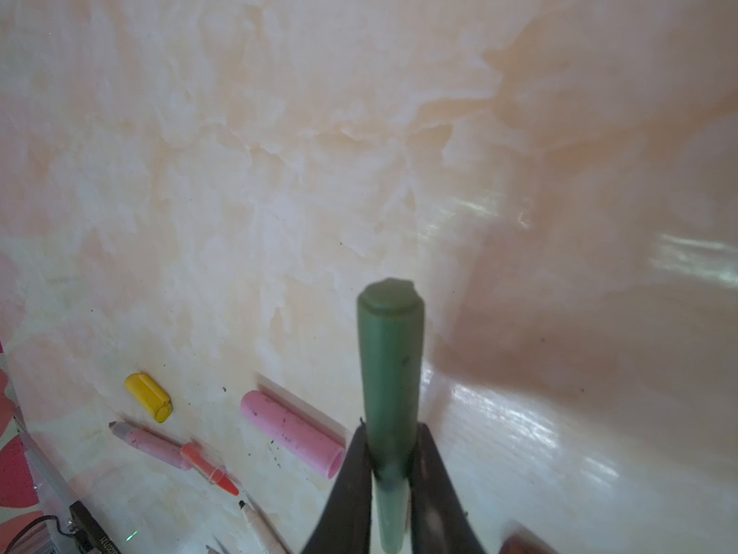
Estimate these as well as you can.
With respect to the fingers, the red pen is located on the left.
Looking down the gripper's axis, the fingertips are behind the red pen by 6.3cm.
